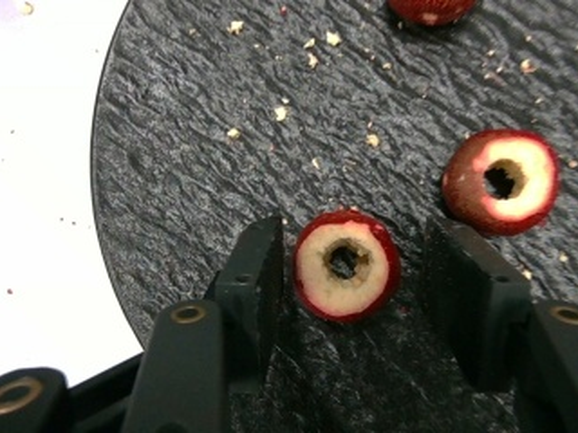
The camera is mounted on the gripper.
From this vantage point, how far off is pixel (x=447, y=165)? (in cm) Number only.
10.9
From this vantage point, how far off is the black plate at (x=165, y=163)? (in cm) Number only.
13.0
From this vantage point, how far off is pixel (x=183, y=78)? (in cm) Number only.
13.1
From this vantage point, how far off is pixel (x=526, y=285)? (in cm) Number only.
6.4
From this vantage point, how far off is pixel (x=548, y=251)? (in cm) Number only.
10.8
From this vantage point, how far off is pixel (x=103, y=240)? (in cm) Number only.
12.6
